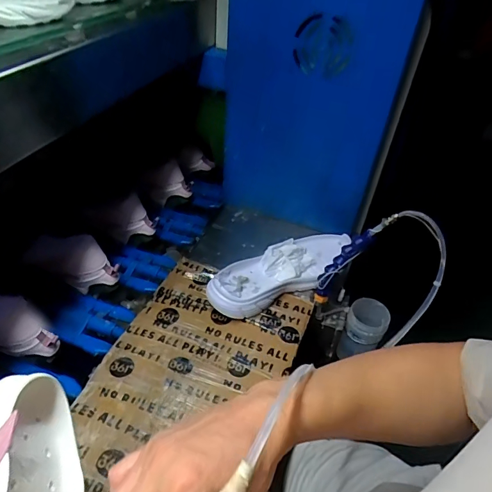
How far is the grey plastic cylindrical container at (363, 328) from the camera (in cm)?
75.0
